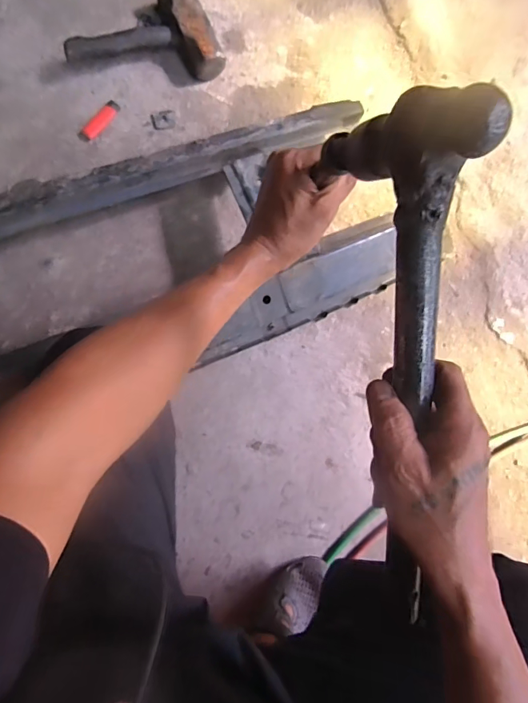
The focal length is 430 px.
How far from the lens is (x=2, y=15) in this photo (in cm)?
75.1

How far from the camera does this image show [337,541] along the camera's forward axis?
2.471 feet

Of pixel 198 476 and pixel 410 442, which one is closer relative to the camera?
pixel 410 442

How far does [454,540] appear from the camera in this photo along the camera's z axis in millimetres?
253

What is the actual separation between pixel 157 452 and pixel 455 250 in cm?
67.3

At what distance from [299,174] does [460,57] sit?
0.743 meters

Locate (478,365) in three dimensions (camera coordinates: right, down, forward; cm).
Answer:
(40.9, 2.7, 82.9)

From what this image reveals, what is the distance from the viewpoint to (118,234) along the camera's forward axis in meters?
0.752

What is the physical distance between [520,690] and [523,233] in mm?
797

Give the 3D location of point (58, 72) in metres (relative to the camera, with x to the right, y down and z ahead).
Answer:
(-0.357, -0.484, 0.755)

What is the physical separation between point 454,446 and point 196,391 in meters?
0.537

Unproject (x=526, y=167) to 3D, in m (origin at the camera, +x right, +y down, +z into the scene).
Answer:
(0.503, -0.353, 0.832)

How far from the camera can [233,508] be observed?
738 mm

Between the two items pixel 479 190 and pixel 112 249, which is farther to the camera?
pixel 479 190

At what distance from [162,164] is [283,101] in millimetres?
294

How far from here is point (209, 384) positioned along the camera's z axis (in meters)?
0.751

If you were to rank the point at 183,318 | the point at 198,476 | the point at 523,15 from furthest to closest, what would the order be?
1. the point at 523,15
2. the point at 198,476
3. the point at 183,318

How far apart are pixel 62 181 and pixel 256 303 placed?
349 mm

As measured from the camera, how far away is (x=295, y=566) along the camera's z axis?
72.0 centimetres

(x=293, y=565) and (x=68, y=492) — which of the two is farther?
(x=293, y=565)

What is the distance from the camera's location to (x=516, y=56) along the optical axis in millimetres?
833

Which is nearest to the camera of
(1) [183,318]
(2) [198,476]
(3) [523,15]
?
(1) [183,318]

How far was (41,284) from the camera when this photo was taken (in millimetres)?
720
